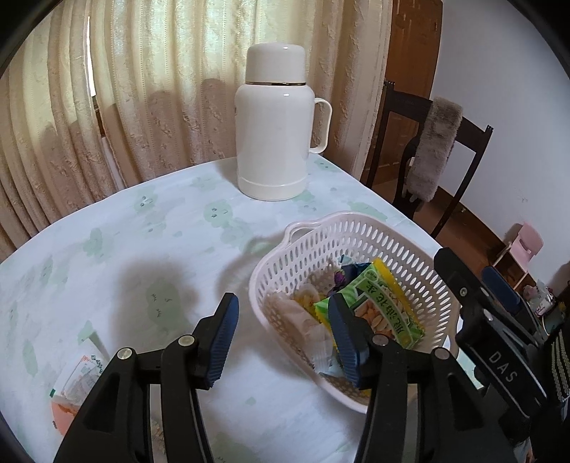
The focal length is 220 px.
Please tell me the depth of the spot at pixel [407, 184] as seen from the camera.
67.1 centimetres
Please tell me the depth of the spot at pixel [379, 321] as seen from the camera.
15.6 centimetres
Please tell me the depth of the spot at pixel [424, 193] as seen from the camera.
63.1 centimetres
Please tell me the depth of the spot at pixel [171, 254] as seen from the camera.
26.1 centimetres
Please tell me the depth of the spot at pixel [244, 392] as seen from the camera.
16.0 centimetres
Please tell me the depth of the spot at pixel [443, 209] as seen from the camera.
173.7 centimetres
